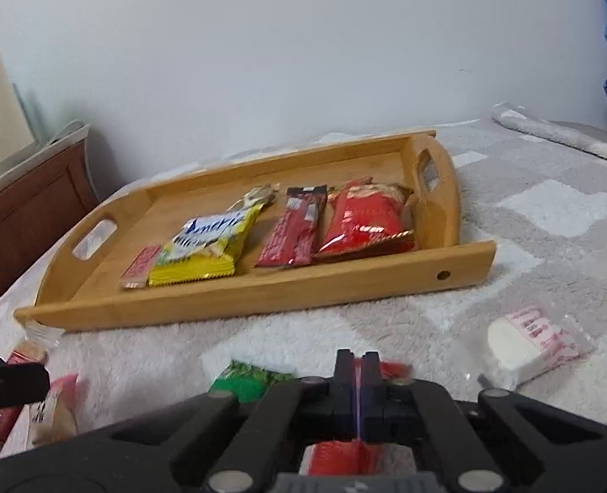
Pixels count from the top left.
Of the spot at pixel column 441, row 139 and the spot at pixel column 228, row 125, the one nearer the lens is the spot at pixel column 441, row 139.
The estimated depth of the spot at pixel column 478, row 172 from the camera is 38.8 cm.
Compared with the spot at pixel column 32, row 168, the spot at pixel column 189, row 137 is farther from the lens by 14.5 cm.
